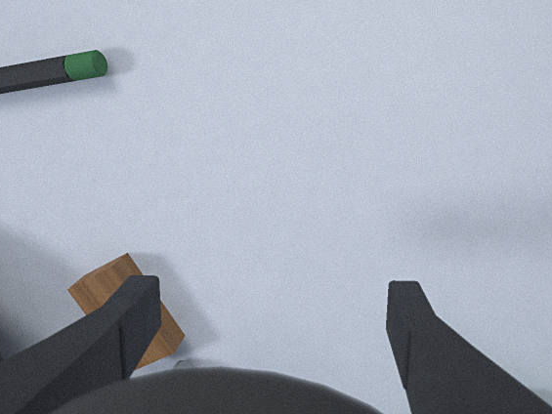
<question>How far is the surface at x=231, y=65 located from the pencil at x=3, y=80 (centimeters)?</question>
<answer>Around 9.1 centimeters.</answer>
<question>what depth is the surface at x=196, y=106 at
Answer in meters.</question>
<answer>0.210 meters from the camera.</answer>
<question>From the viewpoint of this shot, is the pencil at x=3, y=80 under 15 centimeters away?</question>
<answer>No</answer>
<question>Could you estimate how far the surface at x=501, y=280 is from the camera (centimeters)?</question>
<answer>Close to 20.8 centimeters.</answer>
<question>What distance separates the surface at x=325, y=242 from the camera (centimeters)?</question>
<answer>It's about 21.9 centimeters away.</answer>
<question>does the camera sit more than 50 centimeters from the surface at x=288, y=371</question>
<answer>No</answer>
